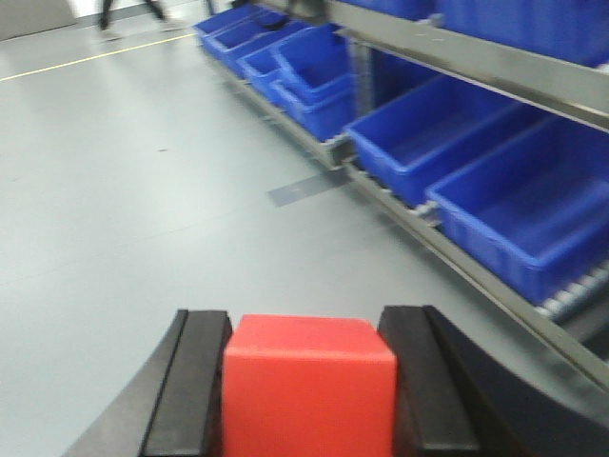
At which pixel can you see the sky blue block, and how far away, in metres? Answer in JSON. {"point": null, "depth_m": null}
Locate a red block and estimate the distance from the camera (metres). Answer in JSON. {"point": [309, 389], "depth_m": 0.1}
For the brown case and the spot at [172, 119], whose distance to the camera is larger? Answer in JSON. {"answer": null}
